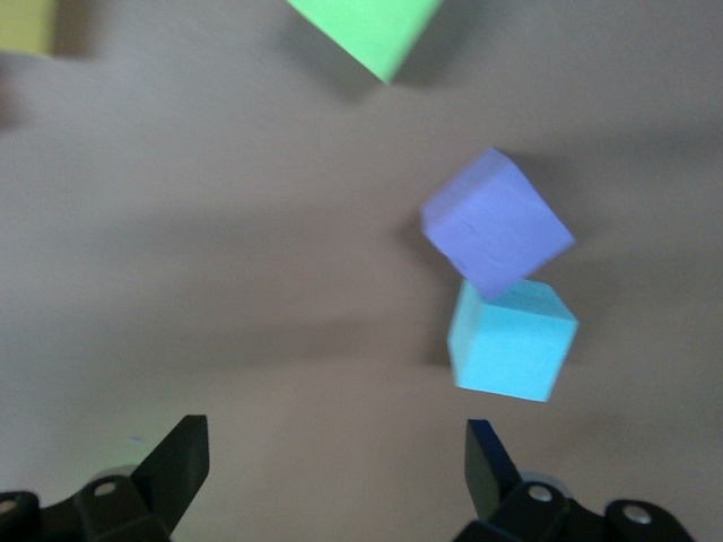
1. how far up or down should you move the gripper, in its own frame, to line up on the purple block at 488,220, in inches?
up by 3.4 in
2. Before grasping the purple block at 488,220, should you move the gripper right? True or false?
true
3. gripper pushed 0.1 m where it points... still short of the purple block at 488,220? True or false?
false
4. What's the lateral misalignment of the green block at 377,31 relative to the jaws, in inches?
right by 0.6 in
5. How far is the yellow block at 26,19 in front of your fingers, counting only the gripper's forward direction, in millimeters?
about 110 mm
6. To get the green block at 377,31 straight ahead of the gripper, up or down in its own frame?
up
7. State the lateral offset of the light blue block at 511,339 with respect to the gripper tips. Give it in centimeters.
right by 9.9 cm
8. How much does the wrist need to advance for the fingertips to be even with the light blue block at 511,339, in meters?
about 0.103 m
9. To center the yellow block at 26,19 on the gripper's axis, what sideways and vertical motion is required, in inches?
left by 7.4 in and up by 8.0 in
